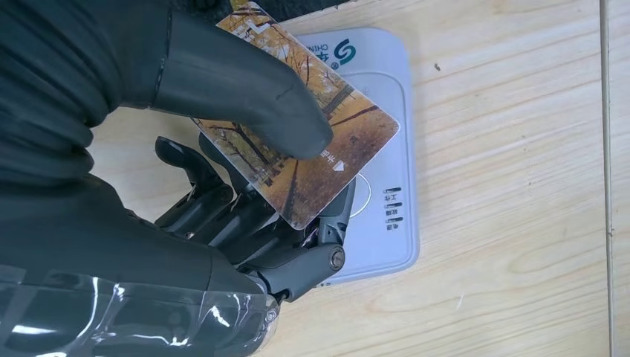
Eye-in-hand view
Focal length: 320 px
Depth of the spot at pixel column 526, row 220 from the viewer?
A) 89.7 cm B) 44.9 cm C) 22.5 cm D) 11.2 cm
C
I want to know how far the spot at pixel column 544, row 128 is from the spot at pixel column 448, row 108.
A) 6.8 cm B) 3.4 cm C) 1.7 cm D) 0.8 cm
A
what depth is the spot at pixel column 544, row 128 at
A) 43.5 cm B) 21.0 cm C) 14.6 cm D) 30.2 cm
B
Need depth of the spot at pixel column 510, row 205 from the camera.
A) 22.1 cm B) 95.0 cm C) 10.7 cm D) 45.9 cm
A
Tell me the distance from the viewpoint to the spot at pixel column 503, row 203.
A) 5.3 cm B) 2.6 cm C) 10.8 cm D) 22.1 cm
D
how far the spot at pixel column 503, row 203 from the spot at pixel column 395, row 317
A) 11.2 cm B) 7.8 cm C) 16.2 cm D) 23.3 cm
A
